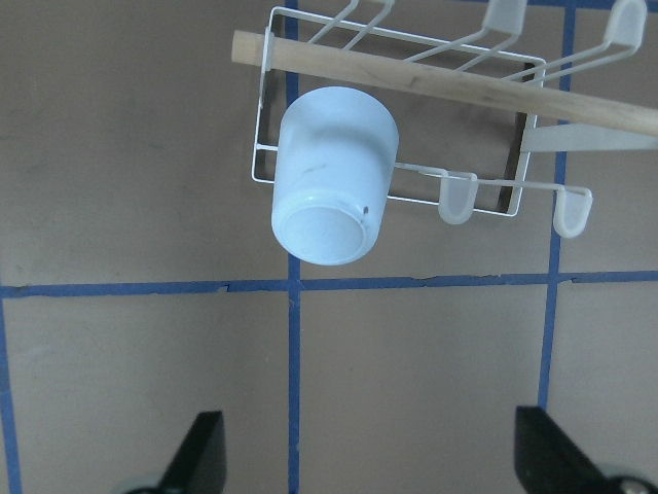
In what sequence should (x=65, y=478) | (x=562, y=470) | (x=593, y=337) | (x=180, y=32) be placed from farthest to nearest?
(x=593, y=337)
(x=65, y=478)
(x=180, y=32)
(x=562, y=470)

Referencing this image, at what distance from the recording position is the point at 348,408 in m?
0.437

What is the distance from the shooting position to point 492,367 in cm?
44.9

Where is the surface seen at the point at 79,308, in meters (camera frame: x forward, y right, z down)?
(0.391, -0.210, 0.053)

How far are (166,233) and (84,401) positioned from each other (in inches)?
6.37

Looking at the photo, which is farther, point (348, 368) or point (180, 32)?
point (348, 368)

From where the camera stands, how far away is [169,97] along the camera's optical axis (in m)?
0.374

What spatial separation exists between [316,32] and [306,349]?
10.50 inches

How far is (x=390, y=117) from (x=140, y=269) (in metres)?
0.241

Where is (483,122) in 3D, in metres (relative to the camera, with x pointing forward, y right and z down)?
(0.410, 0.128, -0.104)

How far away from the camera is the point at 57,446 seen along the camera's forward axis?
40.6 centimetres

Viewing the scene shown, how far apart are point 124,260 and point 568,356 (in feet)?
1.358

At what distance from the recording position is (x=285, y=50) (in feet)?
0.701

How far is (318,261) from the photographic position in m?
0.271

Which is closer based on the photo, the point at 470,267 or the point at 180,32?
the point at 180,32

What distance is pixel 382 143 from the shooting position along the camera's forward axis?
0.893ft

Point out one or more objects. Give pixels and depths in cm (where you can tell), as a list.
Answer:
- tapered IKEA cup (332,176): 24.3 cm
- wire rack (504,18)

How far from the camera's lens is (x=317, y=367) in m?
0.427
